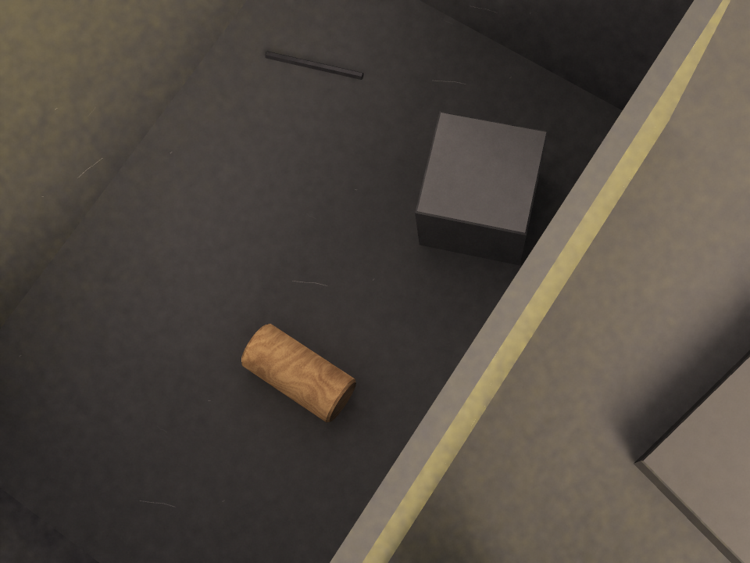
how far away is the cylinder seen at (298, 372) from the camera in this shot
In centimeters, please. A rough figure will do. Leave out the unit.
48
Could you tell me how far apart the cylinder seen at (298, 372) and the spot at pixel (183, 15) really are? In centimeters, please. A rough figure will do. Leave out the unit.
21
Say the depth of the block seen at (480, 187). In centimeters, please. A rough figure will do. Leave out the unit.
47
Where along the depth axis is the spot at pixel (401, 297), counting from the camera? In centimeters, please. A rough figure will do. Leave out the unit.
51
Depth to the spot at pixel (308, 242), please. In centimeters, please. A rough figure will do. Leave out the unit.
53
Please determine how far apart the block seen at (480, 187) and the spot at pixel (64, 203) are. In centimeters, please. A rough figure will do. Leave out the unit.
23
